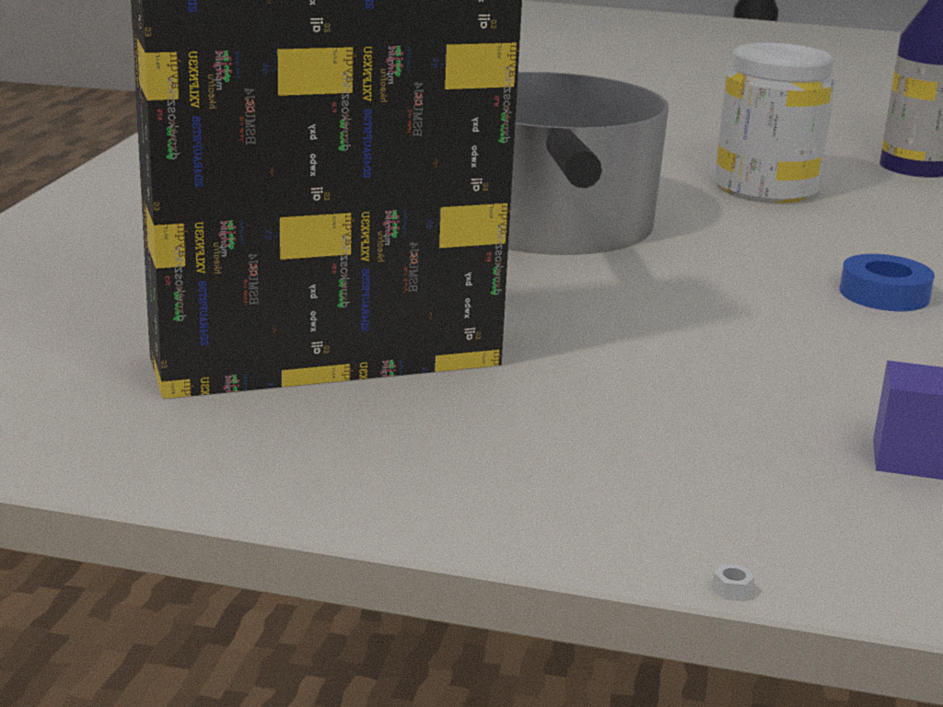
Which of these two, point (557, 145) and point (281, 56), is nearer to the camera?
point (281, 56)

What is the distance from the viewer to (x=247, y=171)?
30.26 inches

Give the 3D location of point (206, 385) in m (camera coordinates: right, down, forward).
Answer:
(-0.149, 0.018, 0.811)

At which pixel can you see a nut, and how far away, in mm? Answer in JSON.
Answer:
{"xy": [733, 582], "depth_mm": 645}

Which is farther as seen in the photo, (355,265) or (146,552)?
(355,265)

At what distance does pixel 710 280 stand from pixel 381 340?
0.288m

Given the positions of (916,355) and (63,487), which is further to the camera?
(916,355)

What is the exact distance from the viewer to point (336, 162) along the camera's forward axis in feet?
2.567

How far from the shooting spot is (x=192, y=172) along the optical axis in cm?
76.0

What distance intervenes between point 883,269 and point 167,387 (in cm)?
51.0

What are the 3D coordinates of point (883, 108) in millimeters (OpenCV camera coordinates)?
(426, -254, 1494)

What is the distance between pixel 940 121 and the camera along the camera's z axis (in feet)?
4.100

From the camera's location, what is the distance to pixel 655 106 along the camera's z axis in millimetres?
1109

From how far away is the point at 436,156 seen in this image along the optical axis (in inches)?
31.47

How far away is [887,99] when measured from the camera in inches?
60.17

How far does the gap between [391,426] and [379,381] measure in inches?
2.27

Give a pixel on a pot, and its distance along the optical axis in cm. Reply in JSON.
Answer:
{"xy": [620, 150], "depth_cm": 102.7}

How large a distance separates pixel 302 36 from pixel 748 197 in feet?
1.767

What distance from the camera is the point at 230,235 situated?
780 mm
